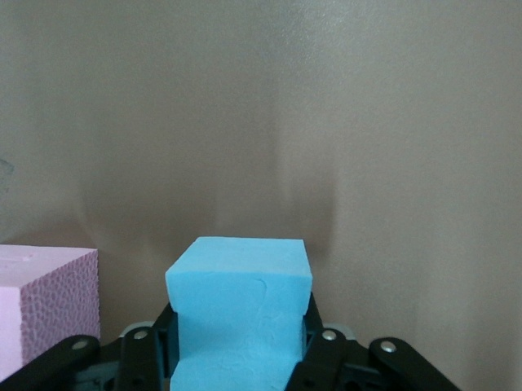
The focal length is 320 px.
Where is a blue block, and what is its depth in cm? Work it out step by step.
Pixel: (238, 289)
Edge pixels: (179, 314), (303, 314)
Size in the image = 303 - 179 = 124 px
Actual size ≈ 5.1 cm
Distance = focal length · actual size / size in the image = 320 · 5.1 / 124 = 13.2 cm
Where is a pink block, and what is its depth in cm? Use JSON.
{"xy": [50, 300], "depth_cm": 14.7}
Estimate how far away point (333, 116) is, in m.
0.174
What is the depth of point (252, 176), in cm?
17.9
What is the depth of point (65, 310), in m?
0.160
